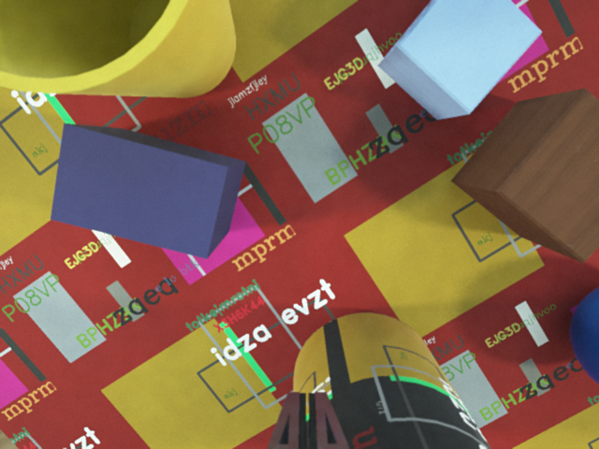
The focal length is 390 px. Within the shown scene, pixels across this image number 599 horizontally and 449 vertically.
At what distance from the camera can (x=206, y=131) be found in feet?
0.606

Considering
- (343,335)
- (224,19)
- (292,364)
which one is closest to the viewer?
(224,19)

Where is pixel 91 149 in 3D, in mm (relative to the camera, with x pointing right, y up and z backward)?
(-75, 27, -140)

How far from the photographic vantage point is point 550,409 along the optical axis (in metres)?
0.215

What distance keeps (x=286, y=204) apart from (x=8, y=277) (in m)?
0.148

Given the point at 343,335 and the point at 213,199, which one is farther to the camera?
the point at 343,335

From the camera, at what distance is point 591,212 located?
0.146 meters

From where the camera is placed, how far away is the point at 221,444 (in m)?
0.220

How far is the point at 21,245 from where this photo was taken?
0.644 ft

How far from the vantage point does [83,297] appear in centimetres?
20.2

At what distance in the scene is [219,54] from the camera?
0.139 meters

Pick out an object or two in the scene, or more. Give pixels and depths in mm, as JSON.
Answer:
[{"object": "block", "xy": [145, 188], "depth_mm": 143}]

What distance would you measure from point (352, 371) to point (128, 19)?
0.577 ft

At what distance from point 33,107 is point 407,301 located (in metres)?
0.206

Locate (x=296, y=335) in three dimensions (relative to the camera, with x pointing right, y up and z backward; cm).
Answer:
(-0.2, -5.9, -20.6)

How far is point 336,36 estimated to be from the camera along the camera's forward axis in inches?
6.94

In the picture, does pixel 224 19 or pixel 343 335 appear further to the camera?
pixel 343 335

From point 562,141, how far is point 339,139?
0.089 m
